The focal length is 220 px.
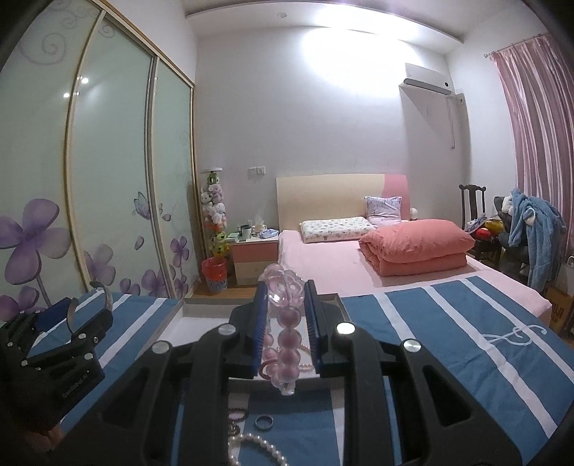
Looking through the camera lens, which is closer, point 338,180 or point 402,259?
point 402,259

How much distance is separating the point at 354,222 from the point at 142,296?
6.192 ft

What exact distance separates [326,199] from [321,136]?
68.4cm

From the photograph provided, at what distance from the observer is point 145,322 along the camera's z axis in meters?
0.37

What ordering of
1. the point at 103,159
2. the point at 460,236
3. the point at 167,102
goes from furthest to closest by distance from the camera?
the point at 167,102 > the point at 460,236 > the point at 103,159

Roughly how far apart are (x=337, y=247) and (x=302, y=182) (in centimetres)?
81.8

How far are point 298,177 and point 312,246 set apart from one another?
0.80 metres

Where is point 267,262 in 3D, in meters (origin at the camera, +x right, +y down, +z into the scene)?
(-0.177, 0.271, 2.058)

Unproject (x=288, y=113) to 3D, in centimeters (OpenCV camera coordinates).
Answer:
(2.4, -127.2, 209.6)

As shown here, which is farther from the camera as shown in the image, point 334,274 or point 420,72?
point 420,72

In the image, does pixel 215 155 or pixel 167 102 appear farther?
pixel 215 155

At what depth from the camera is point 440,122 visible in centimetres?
207.2

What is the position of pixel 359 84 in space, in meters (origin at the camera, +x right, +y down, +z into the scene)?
(0.843, -1.717, 2.007)

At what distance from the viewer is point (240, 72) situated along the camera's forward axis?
197.5 cm

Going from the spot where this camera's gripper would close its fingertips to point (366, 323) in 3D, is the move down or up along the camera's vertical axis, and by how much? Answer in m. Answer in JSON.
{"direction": "down", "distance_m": 0.126}

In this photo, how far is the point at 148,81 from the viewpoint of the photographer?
45.62 inches

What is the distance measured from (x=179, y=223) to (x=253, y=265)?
80.3cm

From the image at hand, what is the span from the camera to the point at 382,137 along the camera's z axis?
2140mm

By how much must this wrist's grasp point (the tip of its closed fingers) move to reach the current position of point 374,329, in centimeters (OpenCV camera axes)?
(15.1, 13.0, 20.5)

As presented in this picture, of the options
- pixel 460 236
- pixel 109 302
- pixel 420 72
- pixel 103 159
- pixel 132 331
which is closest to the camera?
pixel 109 302

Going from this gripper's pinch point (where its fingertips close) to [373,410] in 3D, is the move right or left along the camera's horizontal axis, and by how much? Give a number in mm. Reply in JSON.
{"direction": "right", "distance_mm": 21}

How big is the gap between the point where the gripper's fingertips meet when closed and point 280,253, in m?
1.69

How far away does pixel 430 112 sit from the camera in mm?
2050

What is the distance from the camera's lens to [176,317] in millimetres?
376

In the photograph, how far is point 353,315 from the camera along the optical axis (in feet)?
1.26

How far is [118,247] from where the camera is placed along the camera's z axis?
1.04m

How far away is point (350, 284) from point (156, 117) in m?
1.85
